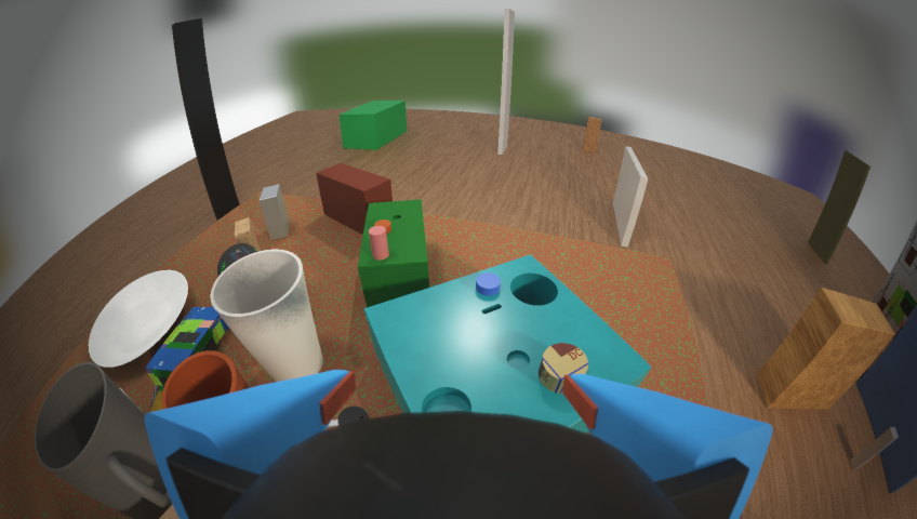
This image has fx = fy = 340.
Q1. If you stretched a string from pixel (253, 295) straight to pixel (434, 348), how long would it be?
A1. 0.18m

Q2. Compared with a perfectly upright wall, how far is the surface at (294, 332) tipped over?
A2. 7 degrees

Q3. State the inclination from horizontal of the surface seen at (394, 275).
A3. 90 degrees

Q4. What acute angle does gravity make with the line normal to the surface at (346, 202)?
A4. 90 degrees

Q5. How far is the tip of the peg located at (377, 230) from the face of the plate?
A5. 0.03m

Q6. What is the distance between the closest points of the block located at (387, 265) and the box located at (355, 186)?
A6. 0.02m

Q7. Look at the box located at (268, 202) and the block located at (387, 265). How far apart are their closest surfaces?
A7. 0.16m

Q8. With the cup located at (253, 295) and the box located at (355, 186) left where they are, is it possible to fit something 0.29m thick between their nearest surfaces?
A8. Nope

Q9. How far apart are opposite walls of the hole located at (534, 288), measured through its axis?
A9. 0.05m

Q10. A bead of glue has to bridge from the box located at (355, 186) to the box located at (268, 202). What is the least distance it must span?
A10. 0.06m

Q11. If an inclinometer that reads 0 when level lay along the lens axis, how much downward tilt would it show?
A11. 37 degrees

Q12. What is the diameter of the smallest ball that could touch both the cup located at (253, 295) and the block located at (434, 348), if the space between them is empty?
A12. 0.05m

